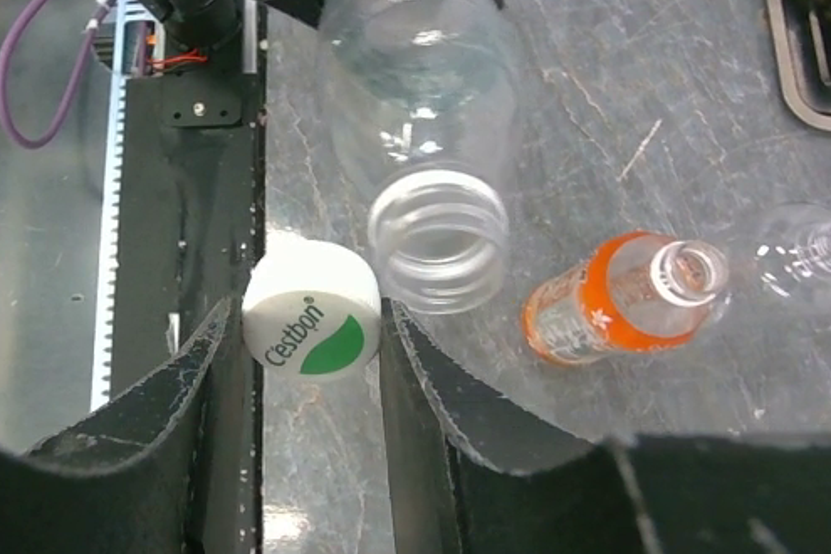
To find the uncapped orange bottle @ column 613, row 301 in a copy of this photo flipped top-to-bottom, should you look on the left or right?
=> right
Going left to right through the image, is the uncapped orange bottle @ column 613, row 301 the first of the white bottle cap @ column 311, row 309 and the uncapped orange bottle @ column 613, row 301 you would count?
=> no
